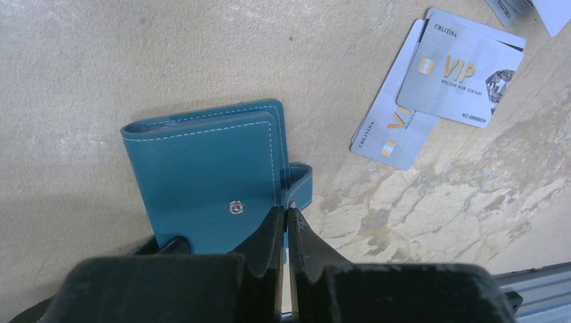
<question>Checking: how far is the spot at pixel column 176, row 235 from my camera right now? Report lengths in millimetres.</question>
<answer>~163 mm</answer>
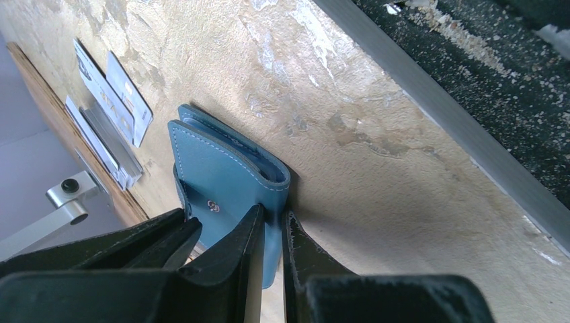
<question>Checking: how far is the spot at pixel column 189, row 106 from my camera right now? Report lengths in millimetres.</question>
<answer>~159 mm</answer>
